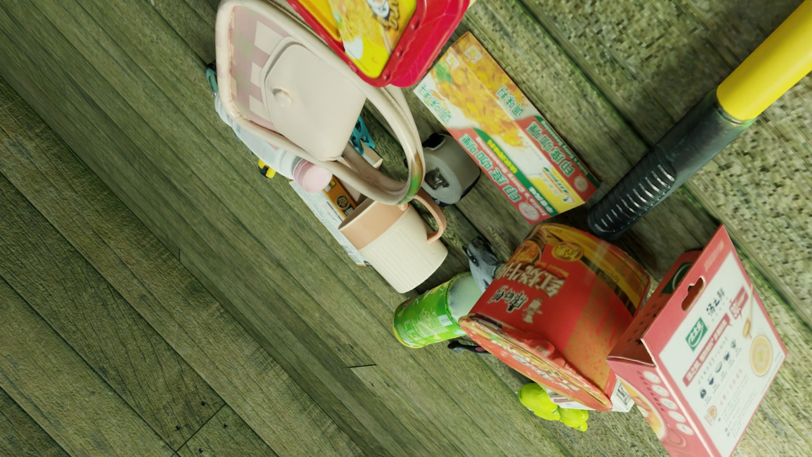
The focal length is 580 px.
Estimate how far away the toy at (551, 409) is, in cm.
75.6
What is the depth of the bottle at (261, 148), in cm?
68.8
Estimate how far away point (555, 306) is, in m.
0.431
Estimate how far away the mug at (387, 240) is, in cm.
67.1
